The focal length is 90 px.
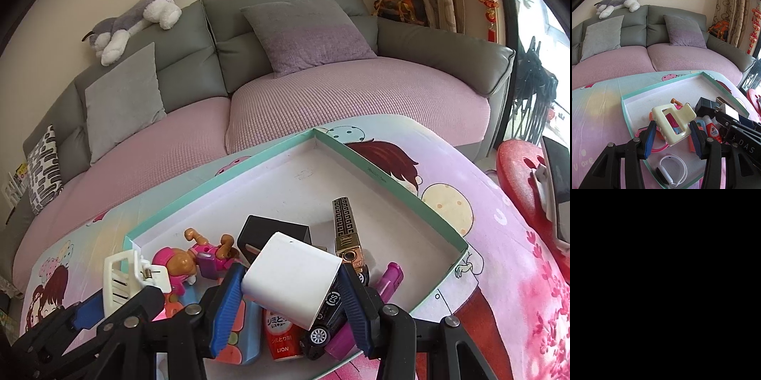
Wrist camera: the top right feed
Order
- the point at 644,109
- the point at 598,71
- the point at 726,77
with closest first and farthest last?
the point at 644,109, the point at 598,71, the point at 726,77

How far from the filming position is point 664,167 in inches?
4.80

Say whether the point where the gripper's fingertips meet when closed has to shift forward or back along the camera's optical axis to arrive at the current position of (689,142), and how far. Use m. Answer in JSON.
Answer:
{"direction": "forward", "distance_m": 0.028}

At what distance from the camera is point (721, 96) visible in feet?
0.865

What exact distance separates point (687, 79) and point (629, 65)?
281 millimetres

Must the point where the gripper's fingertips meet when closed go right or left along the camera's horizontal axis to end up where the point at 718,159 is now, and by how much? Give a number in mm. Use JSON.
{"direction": "right", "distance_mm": 29}

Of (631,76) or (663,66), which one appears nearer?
(631,76)

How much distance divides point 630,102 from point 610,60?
373 mm

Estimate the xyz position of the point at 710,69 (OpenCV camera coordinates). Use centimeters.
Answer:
(25.6, -15.1, 47.0)

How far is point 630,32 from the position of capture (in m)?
0.633

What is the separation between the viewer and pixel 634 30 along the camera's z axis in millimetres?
649

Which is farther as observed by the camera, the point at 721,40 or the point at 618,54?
the point at 721,40

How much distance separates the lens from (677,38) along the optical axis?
0.648m

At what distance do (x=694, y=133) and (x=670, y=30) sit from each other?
0.825 metres

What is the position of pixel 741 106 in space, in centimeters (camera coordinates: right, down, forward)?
(23.2, 3.2, 20.3)

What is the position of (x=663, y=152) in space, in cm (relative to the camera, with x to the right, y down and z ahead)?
(-0.7, 10.8, 14.3)

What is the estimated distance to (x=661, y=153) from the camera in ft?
0.463

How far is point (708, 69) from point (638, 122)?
1.539ft

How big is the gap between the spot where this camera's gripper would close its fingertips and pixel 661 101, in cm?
10.7

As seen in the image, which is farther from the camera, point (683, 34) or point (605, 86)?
point (683, 34)

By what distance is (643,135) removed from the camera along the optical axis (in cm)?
8.1

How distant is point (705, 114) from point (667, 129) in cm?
13.1

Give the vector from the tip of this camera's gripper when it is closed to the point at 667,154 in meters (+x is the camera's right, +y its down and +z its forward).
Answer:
(-0.007, 0.064, 0.005)

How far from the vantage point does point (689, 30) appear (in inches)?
26.03

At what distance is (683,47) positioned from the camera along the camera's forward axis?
2.090ft

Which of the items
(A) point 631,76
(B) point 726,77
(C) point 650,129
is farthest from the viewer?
(B) point 726,77

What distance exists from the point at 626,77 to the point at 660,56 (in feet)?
0.908
